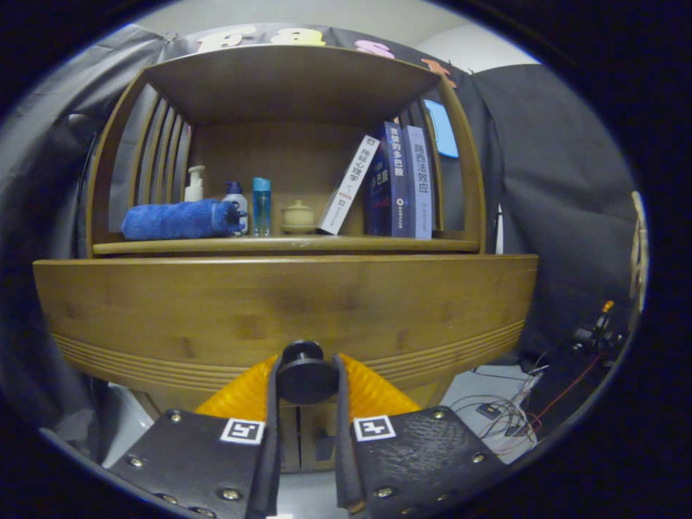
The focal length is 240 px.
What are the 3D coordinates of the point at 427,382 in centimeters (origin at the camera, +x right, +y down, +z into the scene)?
(7.7, 12.1, 17.4)

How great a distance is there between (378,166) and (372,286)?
39.2 cm

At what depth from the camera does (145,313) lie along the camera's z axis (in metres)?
0.120

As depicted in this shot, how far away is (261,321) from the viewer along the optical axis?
14.3 centimetres

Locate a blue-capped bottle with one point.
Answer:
(236,198)

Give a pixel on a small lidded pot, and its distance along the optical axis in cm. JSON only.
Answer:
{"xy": [298, 215], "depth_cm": 46.7}

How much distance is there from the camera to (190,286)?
0.127 meters

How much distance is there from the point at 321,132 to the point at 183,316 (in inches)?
24.69

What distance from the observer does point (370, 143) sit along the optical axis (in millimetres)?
433

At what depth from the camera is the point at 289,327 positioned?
148 millimetres

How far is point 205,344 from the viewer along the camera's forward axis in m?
0.135

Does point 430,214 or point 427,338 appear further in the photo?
point 430,214

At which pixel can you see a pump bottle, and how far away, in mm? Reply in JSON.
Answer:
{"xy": [194, 184], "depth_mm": 418}

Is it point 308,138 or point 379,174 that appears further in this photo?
point 308,138

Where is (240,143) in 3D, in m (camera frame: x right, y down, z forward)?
(-0.261, -0.356, 0.505)

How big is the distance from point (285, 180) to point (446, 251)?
43.6 centimetres

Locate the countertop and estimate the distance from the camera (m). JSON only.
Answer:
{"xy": [289, 246], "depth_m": 0.234}

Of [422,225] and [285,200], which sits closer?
[422,225]

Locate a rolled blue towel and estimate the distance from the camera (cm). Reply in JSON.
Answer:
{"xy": [177, 220], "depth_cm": 24.4}

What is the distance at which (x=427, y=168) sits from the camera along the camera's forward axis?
39.2 centimetres

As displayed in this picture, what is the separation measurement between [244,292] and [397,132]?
449mm

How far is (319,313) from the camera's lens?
0.497ft
